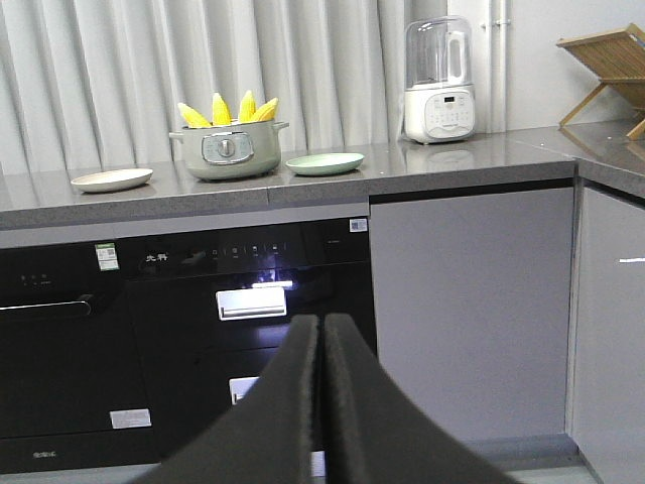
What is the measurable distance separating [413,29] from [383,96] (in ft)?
0.74

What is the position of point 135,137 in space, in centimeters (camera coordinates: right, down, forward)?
(-65.2, -31.0, 174.4)

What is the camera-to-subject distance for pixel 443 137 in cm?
151.5

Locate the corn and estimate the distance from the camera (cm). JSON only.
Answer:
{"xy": [224, 110], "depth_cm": 135.5}

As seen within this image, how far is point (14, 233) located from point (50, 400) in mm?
440

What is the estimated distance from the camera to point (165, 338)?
1.23 metres

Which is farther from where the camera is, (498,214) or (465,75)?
(465,75)

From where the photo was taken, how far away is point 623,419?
40.12 inches

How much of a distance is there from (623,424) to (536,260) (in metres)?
0.37

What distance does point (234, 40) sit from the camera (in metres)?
1.64

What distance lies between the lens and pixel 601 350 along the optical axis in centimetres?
108.2

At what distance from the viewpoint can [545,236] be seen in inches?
45.56

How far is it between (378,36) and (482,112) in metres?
0.43

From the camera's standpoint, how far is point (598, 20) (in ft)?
5.27

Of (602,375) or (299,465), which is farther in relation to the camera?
(602,375)

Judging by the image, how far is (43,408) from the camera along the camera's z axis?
4.183ft

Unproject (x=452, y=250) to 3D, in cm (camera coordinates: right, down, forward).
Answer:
(30.0, 5.6, 116.7)

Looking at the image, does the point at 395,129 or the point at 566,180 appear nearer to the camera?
the point at 566,180
